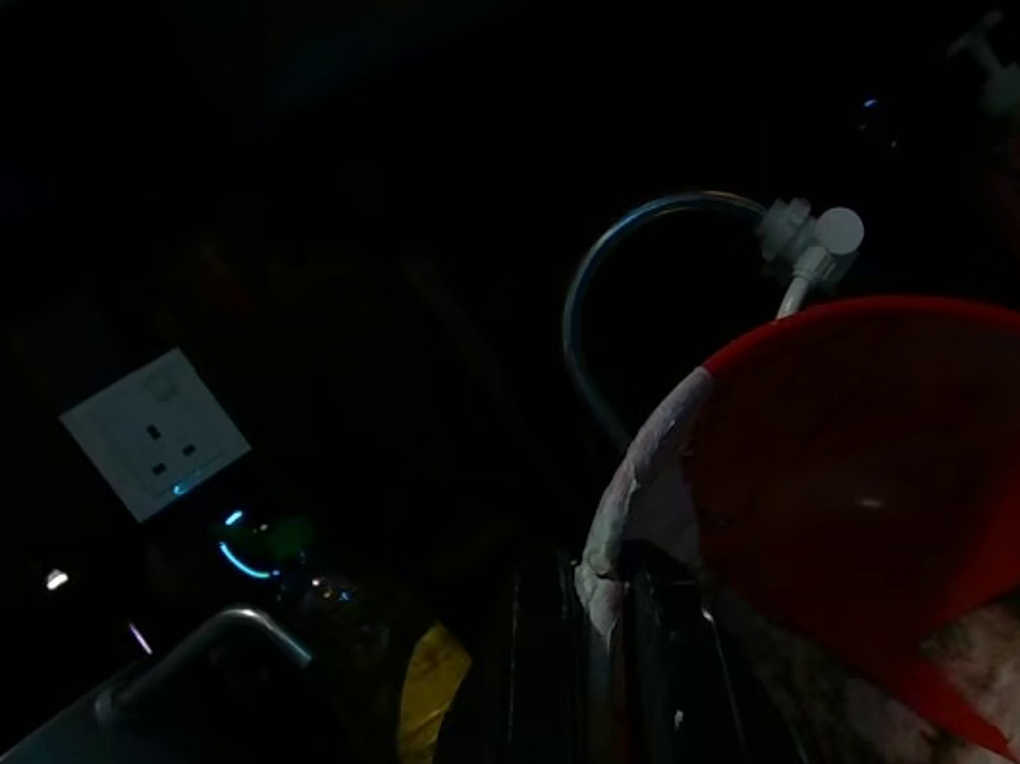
The white wall socket at (153, 433) measures 7.8 centimetres across.
The distance from the camera to the white wall socket at (153, 433) comes out to 47.8 centimetres.
